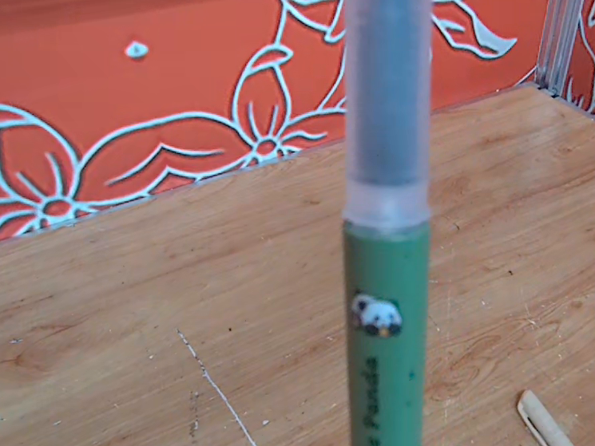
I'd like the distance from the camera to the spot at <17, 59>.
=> 20.9 inches.
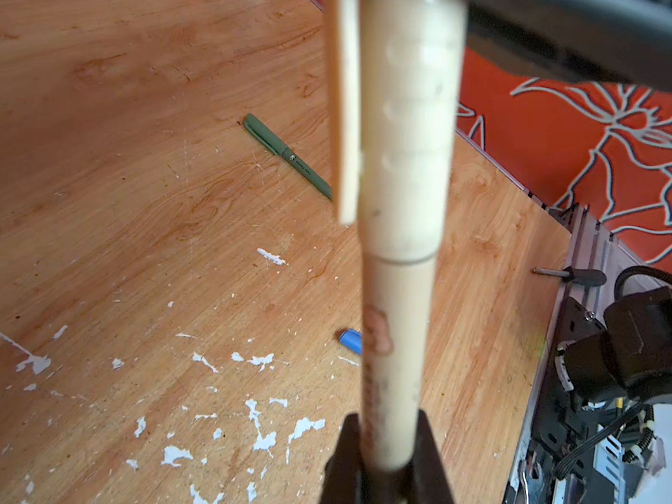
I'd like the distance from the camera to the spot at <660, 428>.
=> 16.9 inches.
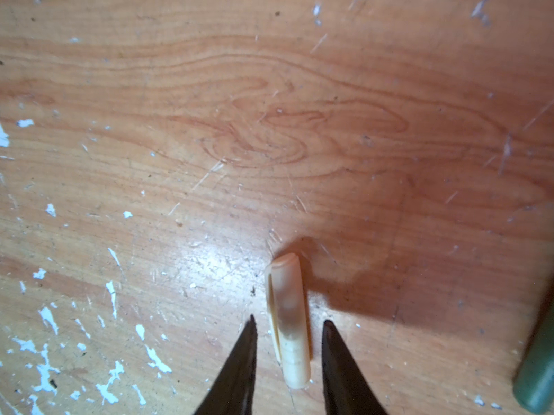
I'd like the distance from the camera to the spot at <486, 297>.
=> 3.5 inches.
